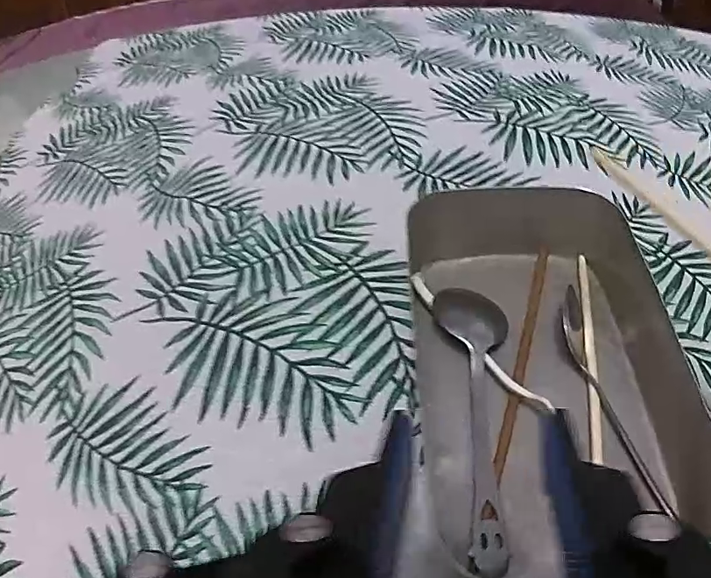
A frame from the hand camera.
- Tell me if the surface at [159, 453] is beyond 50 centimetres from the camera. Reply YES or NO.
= NO
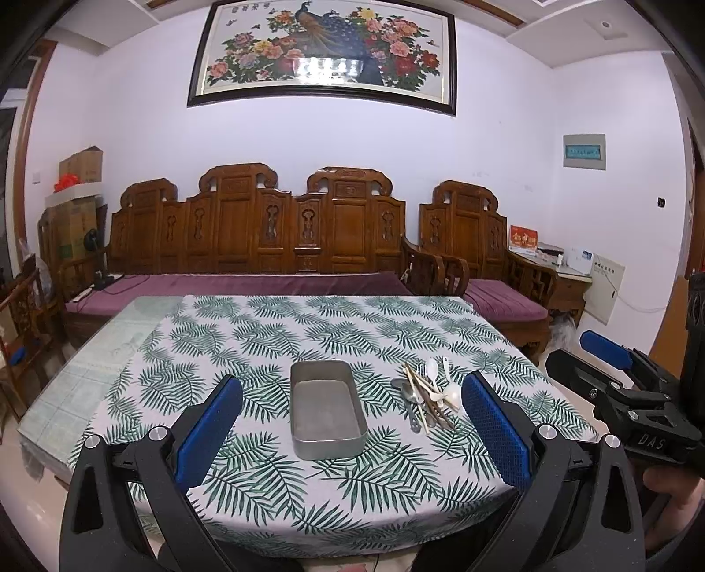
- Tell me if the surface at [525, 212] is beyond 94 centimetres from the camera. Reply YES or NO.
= YES
